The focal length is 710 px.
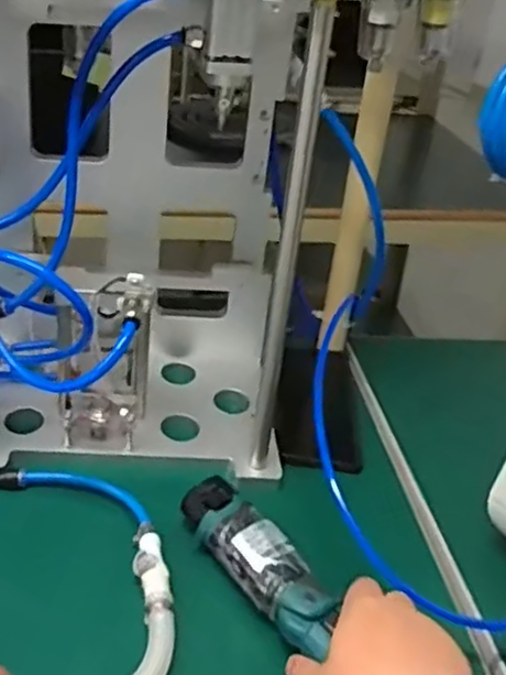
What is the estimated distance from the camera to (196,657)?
19.47 inches

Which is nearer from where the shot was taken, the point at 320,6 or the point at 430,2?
the point at 320,6

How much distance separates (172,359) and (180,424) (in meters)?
0.091

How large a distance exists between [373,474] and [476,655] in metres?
0.155

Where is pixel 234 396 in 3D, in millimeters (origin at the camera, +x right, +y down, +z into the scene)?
(-20, 53, 693)

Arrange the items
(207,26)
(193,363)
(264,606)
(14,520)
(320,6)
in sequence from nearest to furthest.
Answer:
(320,6)
(207,26)
(264,606)
(14,520)
(193,363)

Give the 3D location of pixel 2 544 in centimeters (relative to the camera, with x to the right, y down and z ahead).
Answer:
(-20.0, 16.1, 57.2)

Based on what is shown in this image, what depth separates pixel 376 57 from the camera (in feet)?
1.910

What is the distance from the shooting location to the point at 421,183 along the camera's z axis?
181.9cm

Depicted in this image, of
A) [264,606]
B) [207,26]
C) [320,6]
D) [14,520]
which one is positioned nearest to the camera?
[320,6]

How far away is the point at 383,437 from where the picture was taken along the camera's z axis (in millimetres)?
684

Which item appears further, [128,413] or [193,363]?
[193,363]

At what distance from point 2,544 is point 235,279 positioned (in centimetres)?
30.0

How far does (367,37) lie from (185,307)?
0.293 meters

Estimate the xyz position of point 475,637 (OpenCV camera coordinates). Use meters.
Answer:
(0.146, 0.196, 0.548)

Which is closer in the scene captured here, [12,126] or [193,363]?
[12,126]

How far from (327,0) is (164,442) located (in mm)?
391

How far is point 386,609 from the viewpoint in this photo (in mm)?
471

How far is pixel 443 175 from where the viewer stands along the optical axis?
178.7cm

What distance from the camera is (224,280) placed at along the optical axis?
0.665 meters

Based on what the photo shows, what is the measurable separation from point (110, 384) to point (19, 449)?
98 millimetres

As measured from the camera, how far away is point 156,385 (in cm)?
69.4

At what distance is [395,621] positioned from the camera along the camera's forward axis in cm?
46.4
